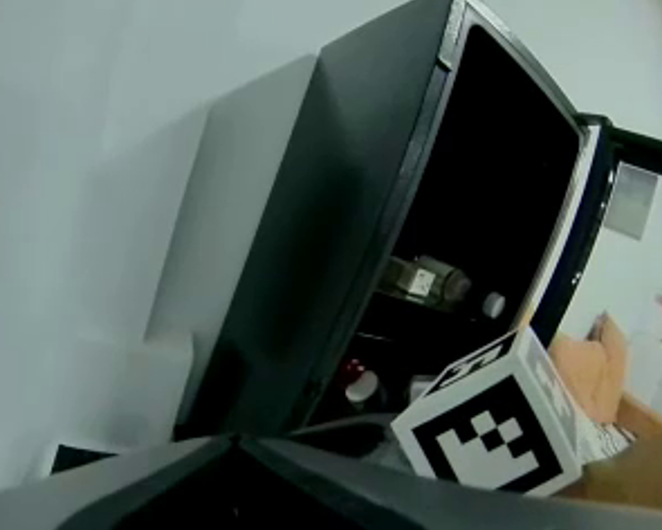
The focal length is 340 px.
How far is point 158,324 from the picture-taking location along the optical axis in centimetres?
64.3

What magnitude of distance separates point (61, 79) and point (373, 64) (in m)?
0.467

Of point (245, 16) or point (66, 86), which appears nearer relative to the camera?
point (66, 86)

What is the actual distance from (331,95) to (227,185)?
0.828 feet

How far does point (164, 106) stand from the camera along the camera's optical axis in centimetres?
47.1

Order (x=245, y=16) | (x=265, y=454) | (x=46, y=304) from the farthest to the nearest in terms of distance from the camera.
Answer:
(x=245, y=16), (x=46, y=304), (x=265, y=454)

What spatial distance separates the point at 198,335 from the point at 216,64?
1.799 ft

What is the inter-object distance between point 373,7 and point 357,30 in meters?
0.216

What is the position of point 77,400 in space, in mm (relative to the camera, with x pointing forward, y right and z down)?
(518, -489, 280)

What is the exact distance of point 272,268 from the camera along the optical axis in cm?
57.9

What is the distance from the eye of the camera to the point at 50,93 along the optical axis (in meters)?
0.364

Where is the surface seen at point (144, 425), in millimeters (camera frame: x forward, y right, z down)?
(605, -381, 352)

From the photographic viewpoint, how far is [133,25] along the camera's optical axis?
402 mm

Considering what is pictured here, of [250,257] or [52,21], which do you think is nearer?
[52,21]

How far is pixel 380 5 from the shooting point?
2.151ft

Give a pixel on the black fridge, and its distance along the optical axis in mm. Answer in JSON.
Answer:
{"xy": [391, 234], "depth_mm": 389}

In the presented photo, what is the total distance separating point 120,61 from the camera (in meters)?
0.410

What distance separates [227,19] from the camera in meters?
0.480
